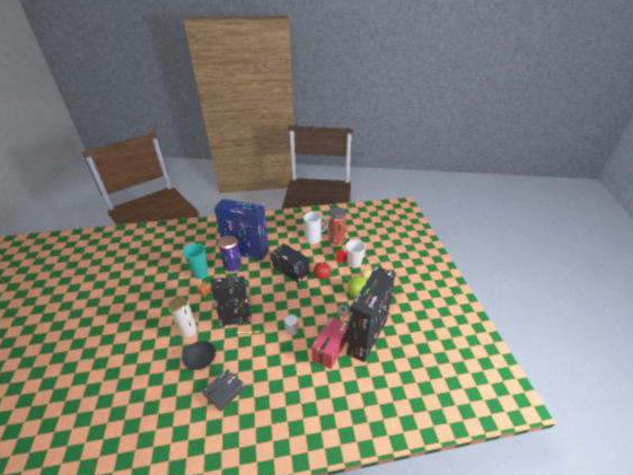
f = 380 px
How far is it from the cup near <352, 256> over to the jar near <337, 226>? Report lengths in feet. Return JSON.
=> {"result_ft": 0.5}
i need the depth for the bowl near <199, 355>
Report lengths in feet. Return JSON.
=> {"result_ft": 3.6}
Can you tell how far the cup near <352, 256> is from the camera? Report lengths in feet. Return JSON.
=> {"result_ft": 4.4}
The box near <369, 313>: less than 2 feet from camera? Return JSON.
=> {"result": false}
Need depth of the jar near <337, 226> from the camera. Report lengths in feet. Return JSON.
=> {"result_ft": 4.7}
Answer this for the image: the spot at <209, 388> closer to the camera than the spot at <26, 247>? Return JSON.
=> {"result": true}
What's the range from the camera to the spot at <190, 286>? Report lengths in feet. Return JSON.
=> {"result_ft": 4.3}
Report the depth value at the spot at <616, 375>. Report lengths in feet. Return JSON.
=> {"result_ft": 6.6}
